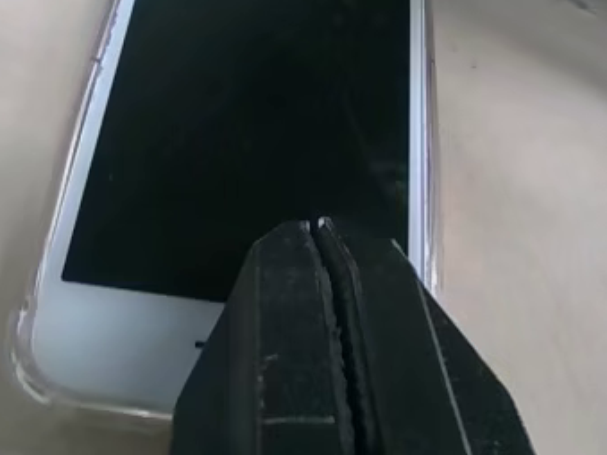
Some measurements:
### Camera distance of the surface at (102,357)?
approximately 9.2 centimetres

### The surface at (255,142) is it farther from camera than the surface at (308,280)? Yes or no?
yes

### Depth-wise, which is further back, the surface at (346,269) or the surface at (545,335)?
the surface at (545,335)

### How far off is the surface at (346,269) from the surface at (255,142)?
approximately 4.4 centimetres

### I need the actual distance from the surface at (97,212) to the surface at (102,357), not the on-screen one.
approximately 2.5 centimetres

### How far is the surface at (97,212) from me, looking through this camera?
approximately 10.6 centimetres

